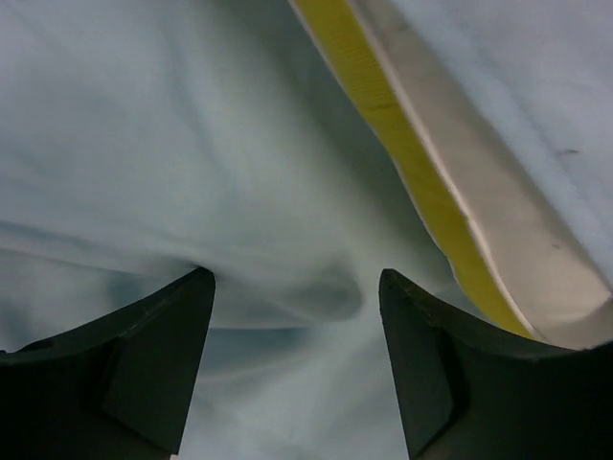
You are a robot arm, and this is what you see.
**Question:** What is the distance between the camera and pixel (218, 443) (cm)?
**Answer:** 19.2

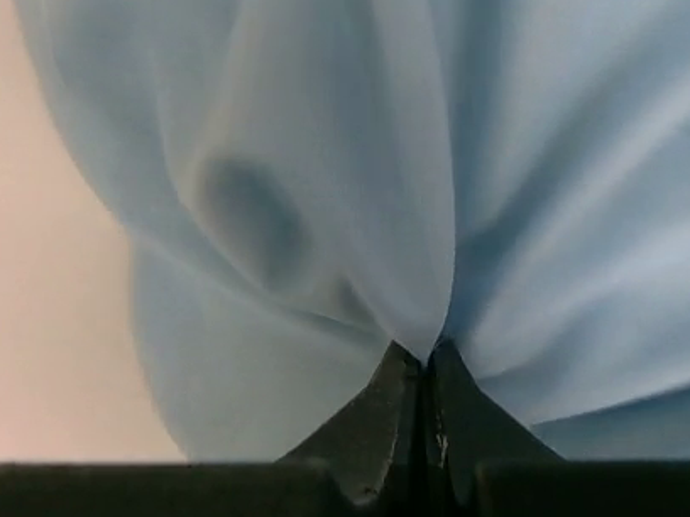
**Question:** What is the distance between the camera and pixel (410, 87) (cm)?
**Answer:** 14.8

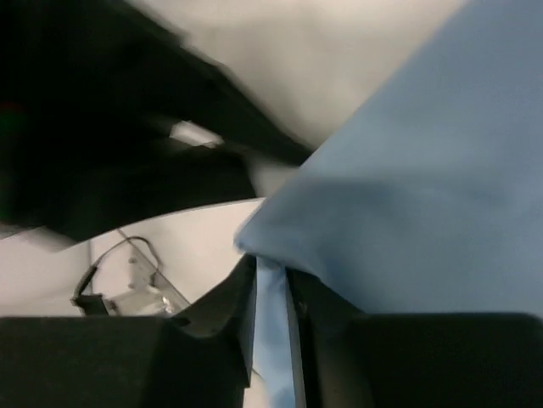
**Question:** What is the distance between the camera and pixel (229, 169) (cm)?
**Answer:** 12.9

